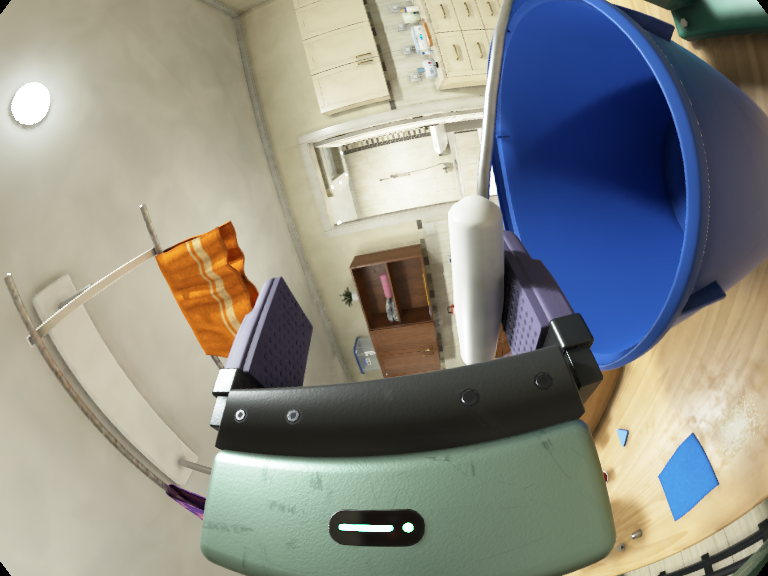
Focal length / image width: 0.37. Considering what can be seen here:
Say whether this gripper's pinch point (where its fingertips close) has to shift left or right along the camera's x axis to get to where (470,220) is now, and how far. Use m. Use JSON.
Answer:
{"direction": "right", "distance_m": 0.023}

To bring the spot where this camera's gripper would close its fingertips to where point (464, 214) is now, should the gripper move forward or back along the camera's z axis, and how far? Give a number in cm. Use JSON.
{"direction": "back", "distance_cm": 4.9}

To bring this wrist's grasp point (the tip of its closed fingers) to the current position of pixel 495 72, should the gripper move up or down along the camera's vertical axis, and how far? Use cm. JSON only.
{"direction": "up", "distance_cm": 6.8}

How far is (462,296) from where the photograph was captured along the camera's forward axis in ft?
0.338

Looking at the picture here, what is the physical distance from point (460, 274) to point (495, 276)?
0.012m

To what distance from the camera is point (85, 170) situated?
0.687 metres

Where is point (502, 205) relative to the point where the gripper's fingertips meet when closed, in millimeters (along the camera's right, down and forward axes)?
(139, -98, 180)

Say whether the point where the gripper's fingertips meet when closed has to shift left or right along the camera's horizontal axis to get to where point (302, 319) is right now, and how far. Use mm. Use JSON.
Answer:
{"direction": "left", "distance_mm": 44}

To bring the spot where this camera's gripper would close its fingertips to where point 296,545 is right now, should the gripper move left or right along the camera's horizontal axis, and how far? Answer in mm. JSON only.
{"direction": "left", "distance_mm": 21}

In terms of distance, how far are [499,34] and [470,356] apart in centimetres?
13.5

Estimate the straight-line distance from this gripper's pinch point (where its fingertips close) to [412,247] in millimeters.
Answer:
2627

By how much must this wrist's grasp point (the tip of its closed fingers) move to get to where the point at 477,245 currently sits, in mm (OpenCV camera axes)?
(26, -12, -47)

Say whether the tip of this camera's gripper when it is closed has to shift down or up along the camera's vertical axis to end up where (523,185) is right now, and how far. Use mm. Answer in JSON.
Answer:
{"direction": "up", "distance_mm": 121}

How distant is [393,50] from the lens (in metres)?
1.900

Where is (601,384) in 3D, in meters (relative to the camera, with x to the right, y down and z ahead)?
(0.433, 0.192, 0.427)

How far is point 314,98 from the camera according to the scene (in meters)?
2.164

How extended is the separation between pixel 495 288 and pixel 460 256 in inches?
0.74

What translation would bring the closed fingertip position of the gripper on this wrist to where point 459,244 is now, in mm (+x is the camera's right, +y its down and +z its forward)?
(21, -13, -43)

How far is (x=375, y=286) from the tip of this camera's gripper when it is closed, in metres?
2.888

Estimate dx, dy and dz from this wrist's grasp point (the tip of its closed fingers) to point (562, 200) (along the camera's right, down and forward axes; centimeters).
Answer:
(21.2, -10.4, 15.3)
